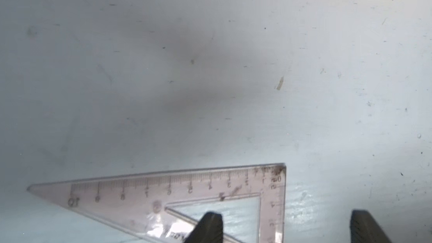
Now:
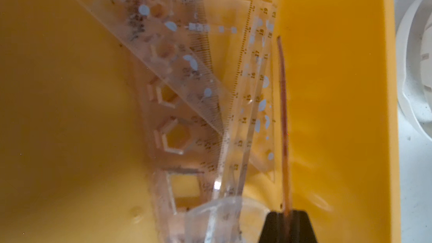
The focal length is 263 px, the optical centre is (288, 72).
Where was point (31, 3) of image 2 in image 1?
out of view
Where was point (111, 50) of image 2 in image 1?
out of view
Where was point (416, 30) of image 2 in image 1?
out of view
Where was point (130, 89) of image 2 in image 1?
out of view
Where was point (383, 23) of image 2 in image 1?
out of view
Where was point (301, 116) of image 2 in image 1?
out of view
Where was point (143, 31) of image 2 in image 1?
out of view
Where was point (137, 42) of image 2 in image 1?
out of view
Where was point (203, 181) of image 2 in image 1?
out of view
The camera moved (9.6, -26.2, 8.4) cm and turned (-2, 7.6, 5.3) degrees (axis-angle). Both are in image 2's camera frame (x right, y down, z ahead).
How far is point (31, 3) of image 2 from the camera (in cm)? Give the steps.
Match in image 1: out of view, so can't triangulate
Estimated depth ≈ 9.2 cm
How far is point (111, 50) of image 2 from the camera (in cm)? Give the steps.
Match in image 1: out of view, so can't triangulate
Estimated depth ≈ 10.3 cm
